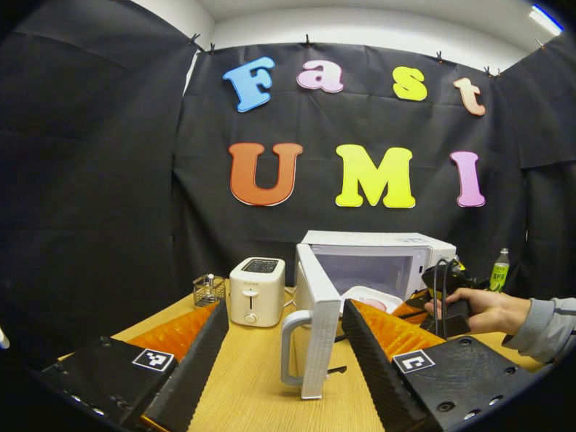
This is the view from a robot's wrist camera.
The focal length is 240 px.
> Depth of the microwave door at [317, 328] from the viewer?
9.3 inches, roughly.
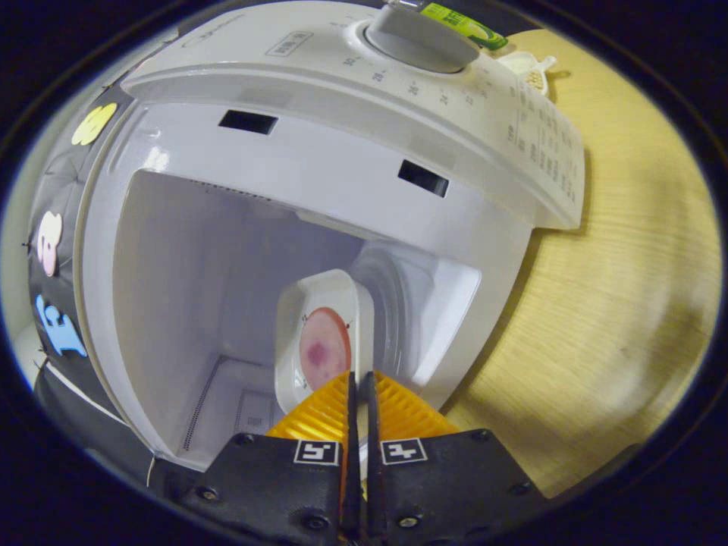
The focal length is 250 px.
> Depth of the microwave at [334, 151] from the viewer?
3.3 inches, roughly.
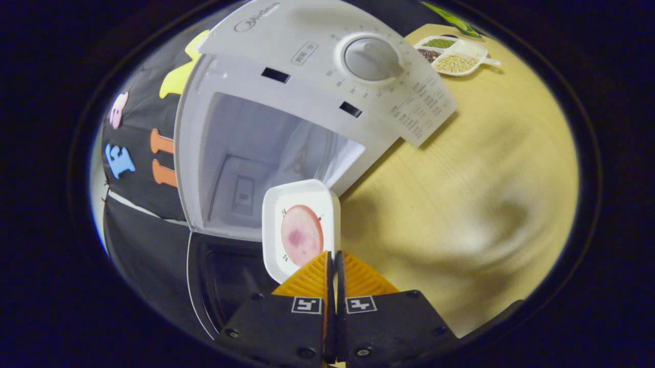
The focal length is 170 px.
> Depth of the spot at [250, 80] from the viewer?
3.4 inches, roughly.
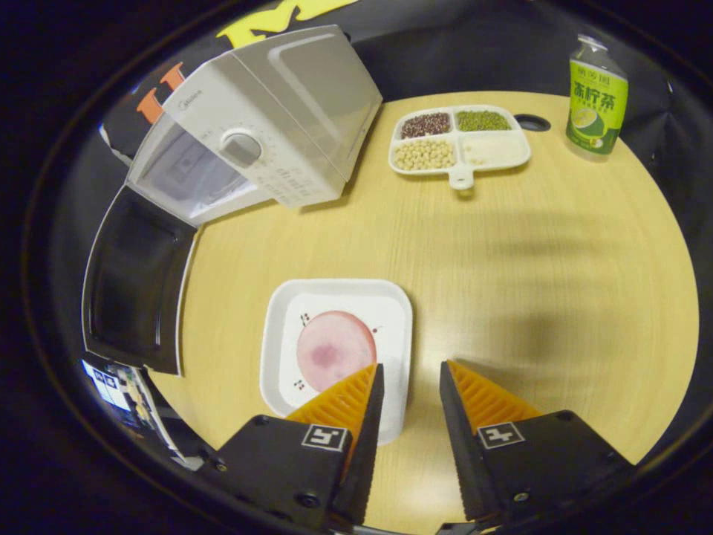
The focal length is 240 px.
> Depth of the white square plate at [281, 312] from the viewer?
9.3 inches, roughly.
